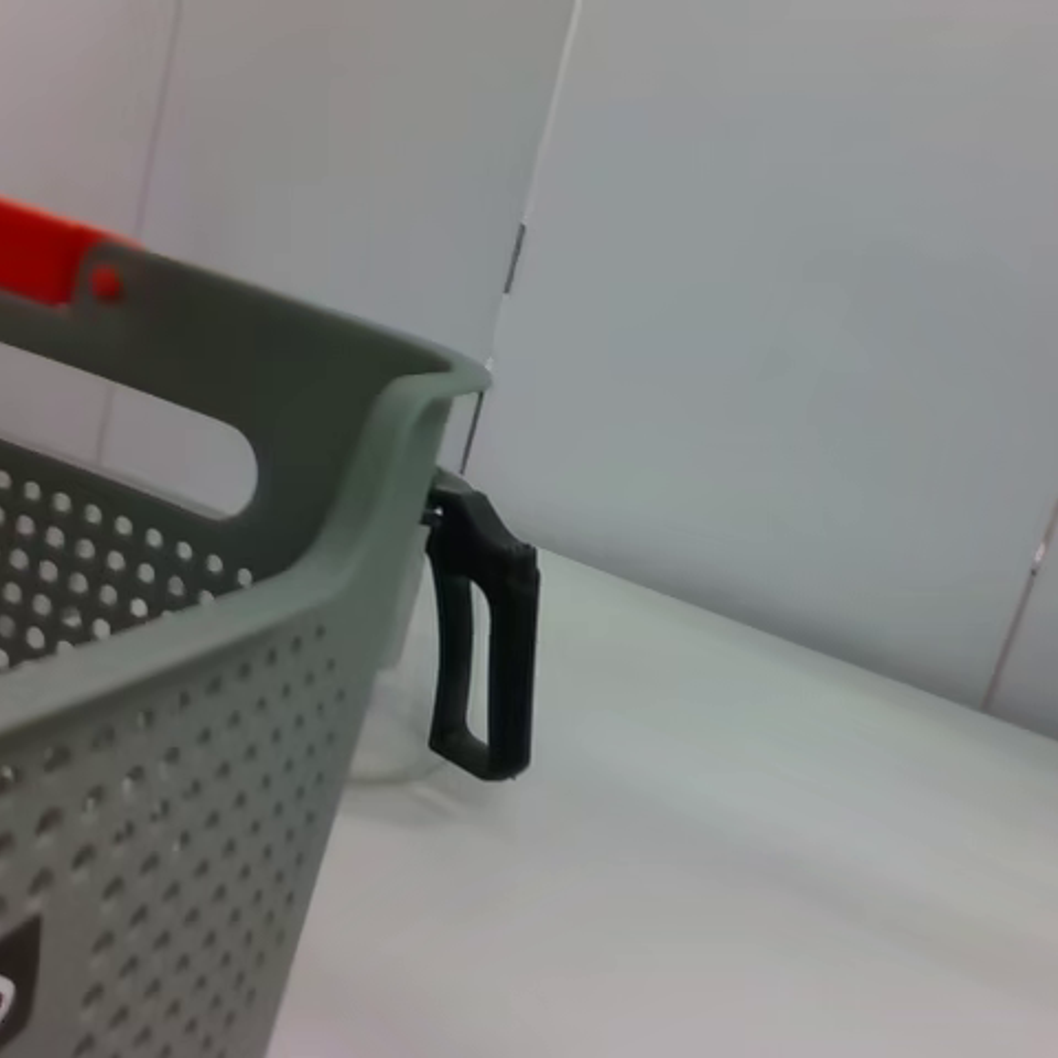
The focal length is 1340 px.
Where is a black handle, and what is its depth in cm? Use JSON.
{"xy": [474, 549], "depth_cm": 49.9}
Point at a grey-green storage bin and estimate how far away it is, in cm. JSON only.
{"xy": [135, 673], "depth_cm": 19.3}
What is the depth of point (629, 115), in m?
0.891
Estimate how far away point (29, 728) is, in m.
0.176
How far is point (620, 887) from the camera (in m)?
0.504
